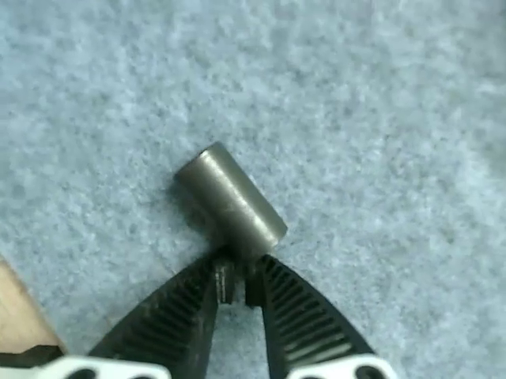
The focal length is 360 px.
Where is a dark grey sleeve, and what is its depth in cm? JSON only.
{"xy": [229, 201], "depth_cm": 10.2}
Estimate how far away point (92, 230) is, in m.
0.117
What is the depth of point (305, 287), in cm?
10.2
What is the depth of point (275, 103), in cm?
10.9
